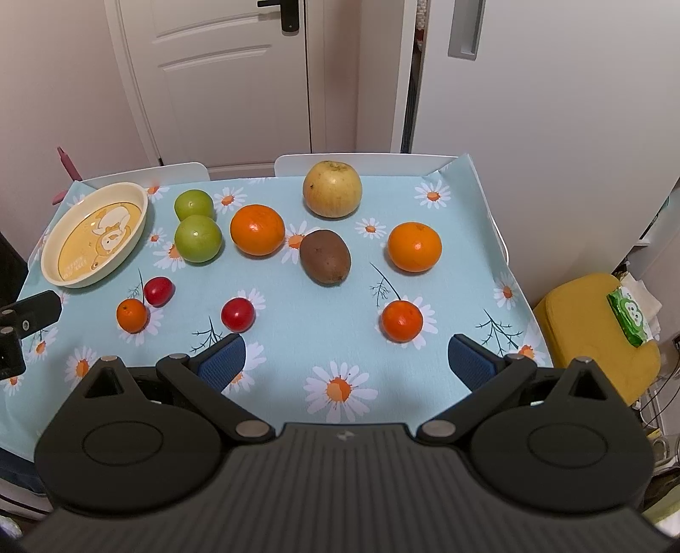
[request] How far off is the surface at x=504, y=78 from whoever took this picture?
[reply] 39.1 centimeters
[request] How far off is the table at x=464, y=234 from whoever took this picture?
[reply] 38.1 centimeters
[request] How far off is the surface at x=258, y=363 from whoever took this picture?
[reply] 27.6 centimeters
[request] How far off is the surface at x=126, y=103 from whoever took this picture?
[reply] 104.3 centimeters
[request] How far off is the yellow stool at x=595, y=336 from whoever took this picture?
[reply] 62.5 centimeters
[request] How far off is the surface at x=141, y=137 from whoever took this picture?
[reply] 120.4 centimeters
